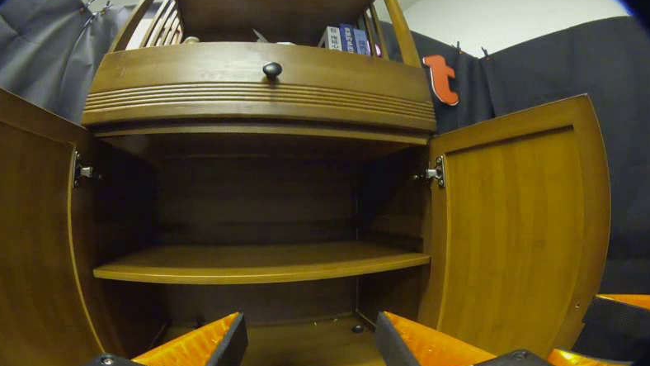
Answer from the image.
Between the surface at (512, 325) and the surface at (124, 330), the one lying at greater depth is the surface at (124, 330).
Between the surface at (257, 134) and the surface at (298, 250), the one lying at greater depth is the surface at (298, 250).
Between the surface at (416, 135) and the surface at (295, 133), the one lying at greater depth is the surface at (416, 135).
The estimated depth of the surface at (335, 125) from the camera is 14.2 inches.
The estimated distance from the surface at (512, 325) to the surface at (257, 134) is 17.3 inches.
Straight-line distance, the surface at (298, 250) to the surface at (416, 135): 13.4 inches.
